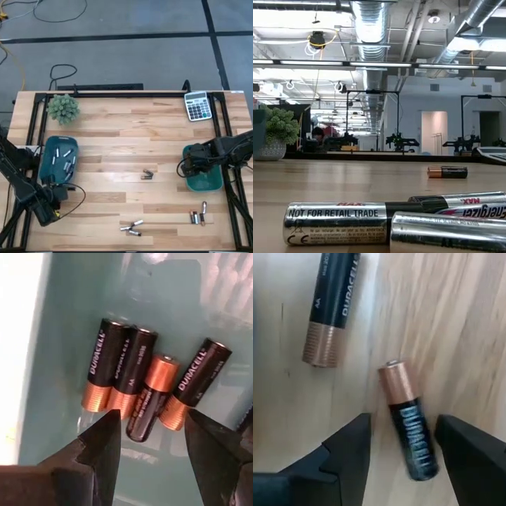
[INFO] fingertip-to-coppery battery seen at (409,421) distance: 1.3 cm.
